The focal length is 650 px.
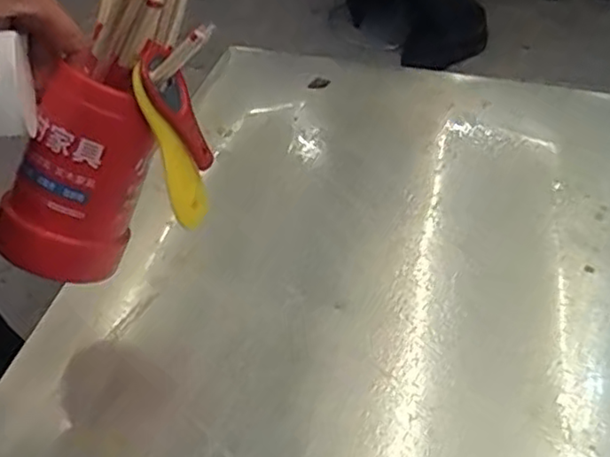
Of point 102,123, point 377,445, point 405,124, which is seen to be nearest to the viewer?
point 102,123

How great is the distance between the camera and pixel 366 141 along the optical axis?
31.14 inches

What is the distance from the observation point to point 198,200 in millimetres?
467

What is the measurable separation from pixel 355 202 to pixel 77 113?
34.9 centimetres

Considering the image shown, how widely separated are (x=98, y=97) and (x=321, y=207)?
12.76 inches

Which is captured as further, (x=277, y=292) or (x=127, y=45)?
(x=277, y=292)

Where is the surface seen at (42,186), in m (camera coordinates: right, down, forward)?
(-0.181, -0.029, 0.449)

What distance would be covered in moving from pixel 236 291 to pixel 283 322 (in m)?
0.063

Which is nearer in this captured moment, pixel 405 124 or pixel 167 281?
pixel 167 281

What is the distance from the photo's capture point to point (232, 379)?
53.8cm

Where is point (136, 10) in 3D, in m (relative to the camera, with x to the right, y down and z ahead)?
(-0.110, -0.142, 0.424)

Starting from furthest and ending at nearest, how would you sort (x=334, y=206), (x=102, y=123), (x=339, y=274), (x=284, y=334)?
(x=334, y=206) > (x=339, y=274) > (x=284, y=334) > (x=102, y=123)

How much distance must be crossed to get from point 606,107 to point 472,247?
1.036ft

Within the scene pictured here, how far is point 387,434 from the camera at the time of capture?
50.4 centimetres

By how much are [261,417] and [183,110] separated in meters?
0.244

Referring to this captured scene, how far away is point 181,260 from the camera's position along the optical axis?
65.7 centimetres

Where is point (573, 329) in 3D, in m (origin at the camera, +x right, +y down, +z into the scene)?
(0.238, 0.090, 0.577)

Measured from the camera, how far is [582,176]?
29.18 inches

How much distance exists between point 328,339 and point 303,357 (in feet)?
0.096

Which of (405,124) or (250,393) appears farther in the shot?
(405,124)

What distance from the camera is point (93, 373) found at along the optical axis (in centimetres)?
55.6

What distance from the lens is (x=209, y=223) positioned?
680 mm

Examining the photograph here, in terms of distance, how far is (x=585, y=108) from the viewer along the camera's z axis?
32.88 inches
